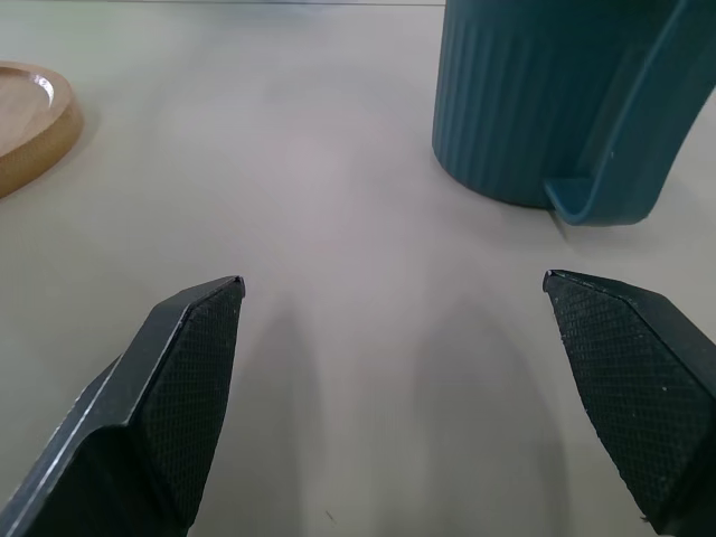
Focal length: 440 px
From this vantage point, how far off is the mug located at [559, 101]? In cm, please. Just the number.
13.6
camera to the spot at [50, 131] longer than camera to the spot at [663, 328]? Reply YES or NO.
YES
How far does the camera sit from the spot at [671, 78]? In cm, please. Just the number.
10.1
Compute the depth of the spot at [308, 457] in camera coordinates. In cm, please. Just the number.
10.5
